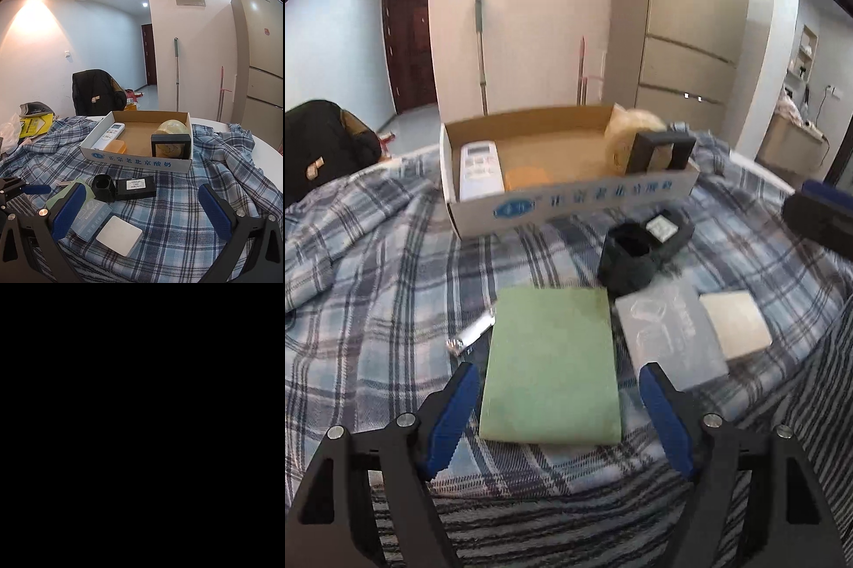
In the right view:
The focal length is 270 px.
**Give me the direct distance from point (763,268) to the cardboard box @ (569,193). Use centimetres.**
about 19.5 centimetres

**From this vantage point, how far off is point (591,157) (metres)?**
about 0.291 metres

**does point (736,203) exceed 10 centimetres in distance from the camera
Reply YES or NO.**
YES

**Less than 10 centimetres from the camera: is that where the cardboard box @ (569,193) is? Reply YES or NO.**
NO

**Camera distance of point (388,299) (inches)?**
about 5.9 inches

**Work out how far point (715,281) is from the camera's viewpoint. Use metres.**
about 0.193 metres

